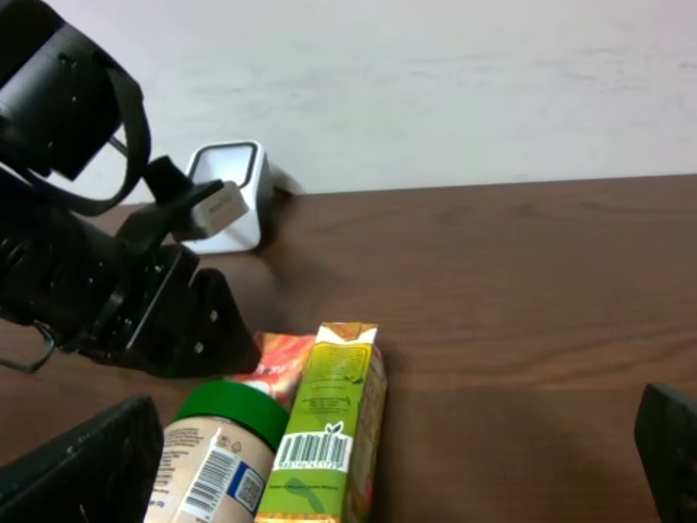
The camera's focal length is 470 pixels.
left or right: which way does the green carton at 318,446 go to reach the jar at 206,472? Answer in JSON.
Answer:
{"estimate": "left"}
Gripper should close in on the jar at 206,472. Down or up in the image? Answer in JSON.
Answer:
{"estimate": "down"}
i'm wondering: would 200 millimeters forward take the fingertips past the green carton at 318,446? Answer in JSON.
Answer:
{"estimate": true}
